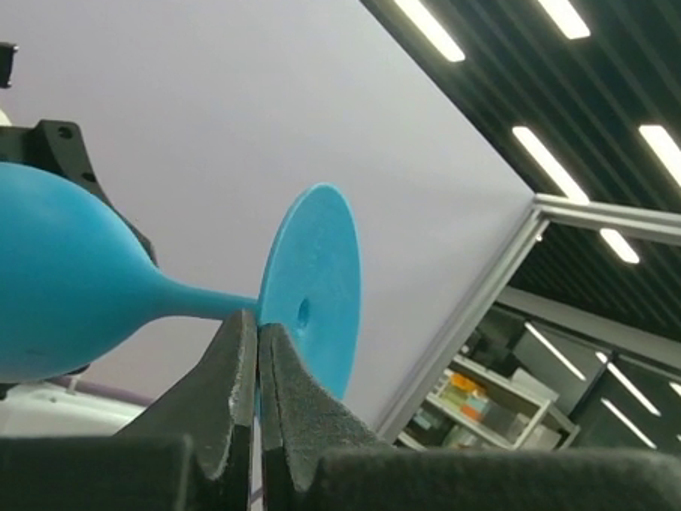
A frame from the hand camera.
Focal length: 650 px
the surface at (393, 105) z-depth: 37 in
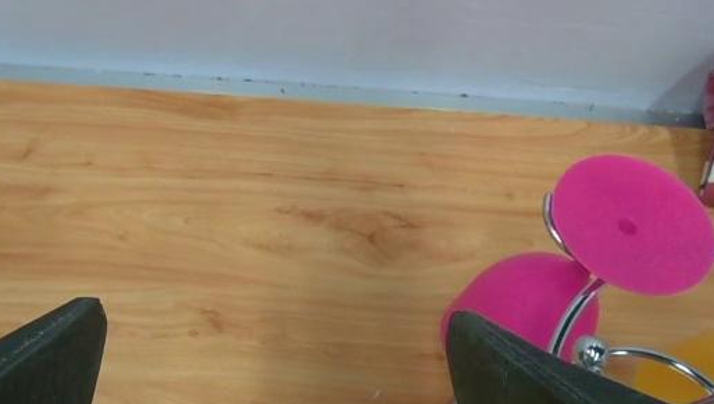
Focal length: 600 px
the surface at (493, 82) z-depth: 26 in
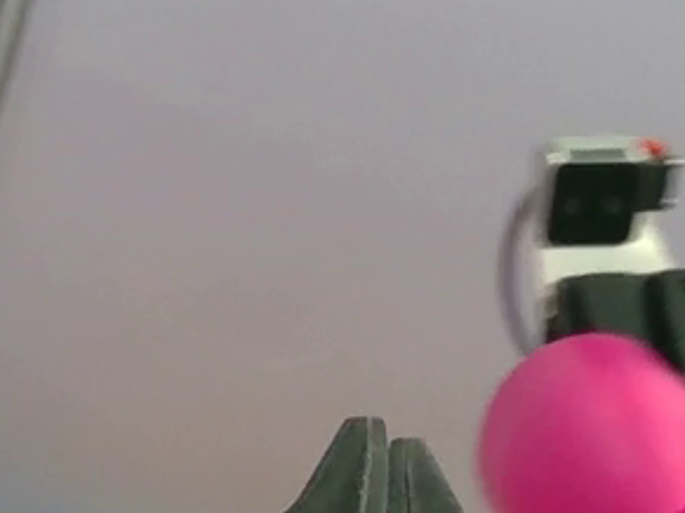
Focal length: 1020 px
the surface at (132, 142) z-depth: 35 in
